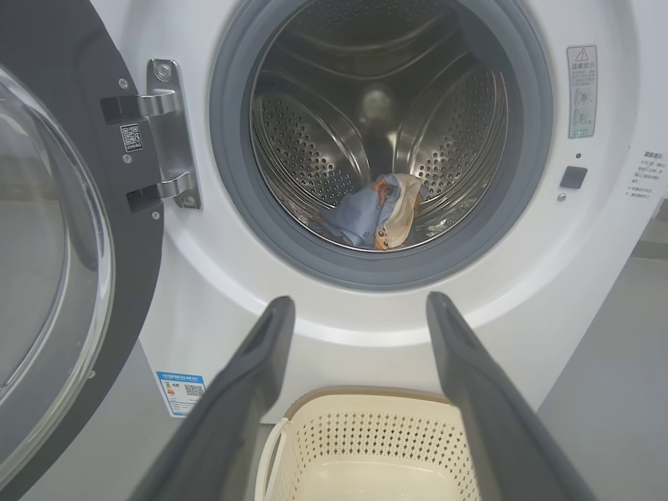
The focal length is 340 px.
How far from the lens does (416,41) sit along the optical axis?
51.8cm

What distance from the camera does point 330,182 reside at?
0.675 metres

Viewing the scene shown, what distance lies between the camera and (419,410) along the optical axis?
468 millimetres

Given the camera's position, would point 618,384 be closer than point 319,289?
No

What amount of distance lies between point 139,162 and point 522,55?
0.323 metres

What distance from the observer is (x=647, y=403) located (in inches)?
23.25

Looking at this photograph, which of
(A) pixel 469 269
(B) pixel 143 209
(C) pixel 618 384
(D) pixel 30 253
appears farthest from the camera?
(C) pixel 618 384

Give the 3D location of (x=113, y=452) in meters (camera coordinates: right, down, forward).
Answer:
(-0.320, 0.294, 0.520)

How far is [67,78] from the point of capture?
21.8 cm

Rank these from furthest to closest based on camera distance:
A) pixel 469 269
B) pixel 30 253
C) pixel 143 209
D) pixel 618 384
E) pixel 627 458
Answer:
pixel 618 384 → pixel 627 458 → pixel 469 269 → pixel 143 209 → pixel 30 253

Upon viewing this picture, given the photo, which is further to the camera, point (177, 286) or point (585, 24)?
point (177, 286)

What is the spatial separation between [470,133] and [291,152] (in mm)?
329

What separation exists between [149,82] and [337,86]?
0.361 m

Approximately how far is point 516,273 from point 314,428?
0.339 meters

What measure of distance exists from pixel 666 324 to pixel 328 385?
0.939 metres

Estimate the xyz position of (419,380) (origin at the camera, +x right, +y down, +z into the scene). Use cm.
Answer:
(11.7, 18.0, 46.0)

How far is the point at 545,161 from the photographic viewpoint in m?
0.306

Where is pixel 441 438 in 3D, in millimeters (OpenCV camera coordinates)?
(155, 273, 481)

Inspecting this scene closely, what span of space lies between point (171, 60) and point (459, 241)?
32.6 centimetres

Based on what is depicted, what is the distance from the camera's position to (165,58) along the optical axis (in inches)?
11.41

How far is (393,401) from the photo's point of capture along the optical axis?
467mm

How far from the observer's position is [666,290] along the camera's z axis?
3.086 ft

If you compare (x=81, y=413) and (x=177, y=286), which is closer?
(x=81, y=413)
